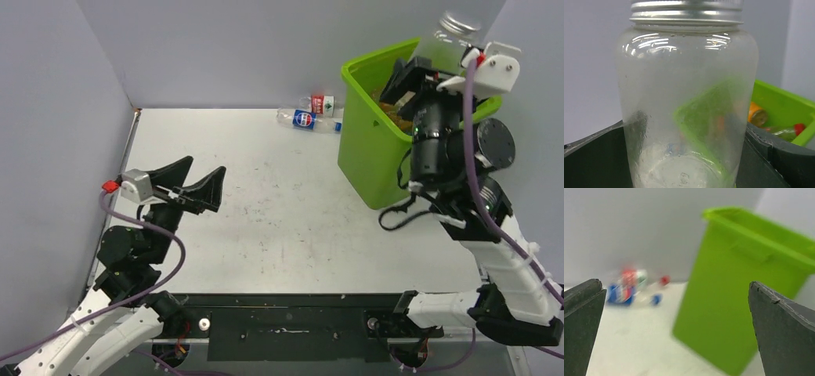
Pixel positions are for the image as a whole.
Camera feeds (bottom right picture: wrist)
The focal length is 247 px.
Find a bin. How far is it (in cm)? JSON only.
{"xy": [739, 288], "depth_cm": 56.8}
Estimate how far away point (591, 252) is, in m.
0.742
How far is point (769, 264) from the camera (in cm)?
51.4
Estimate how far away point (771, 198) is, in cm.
97.2
